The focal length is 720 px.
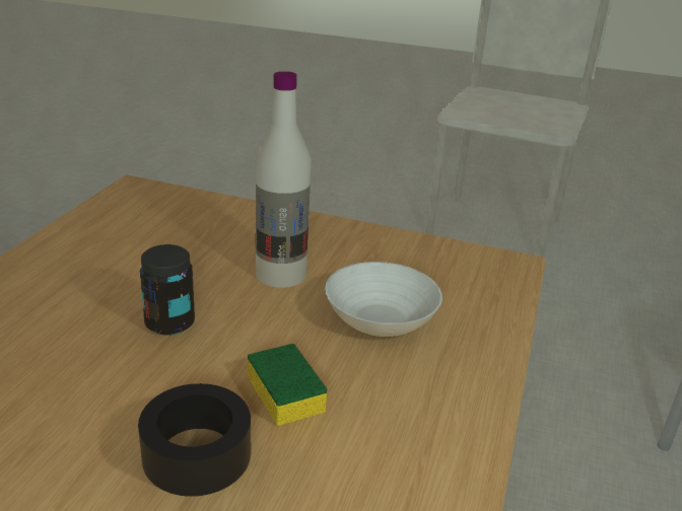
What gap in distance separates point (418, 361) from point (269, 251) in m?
0.264

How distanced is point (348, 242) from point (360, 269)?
0.516 ft

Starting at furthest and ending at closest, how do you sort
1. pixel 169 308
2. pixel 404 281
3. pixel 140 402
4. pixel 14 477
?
pixel 404 281 → pixel 169 308 → pixel 140 402 → pixel 14 477

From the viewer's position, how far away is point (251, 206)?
127.3 centimetres

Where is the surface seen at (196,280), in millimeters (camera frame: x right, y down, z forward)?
(-211, 36, 1048)

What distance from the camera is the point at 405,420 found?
2.686 feet

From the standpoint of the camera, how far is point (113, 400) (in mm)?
812

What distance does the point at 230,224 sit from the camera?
3.962ft

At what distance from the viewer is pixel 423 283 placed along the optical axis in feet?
3.300

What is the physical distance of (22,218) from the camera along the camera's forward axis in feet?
8.417

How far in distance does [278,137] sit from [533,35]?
6.077 ft

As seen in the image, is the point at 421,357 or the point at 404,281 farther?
the point at 404,281

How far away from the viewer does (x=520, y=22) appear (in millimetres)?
2532

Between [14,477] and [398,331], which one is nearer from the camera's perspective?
[14,477]

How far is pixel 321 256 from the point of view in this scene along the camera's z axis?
1133mm

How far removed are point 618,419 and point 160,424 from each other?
1.419 meters

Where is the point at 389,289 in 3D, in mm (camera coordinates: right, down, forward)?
(68, 48, 1027)
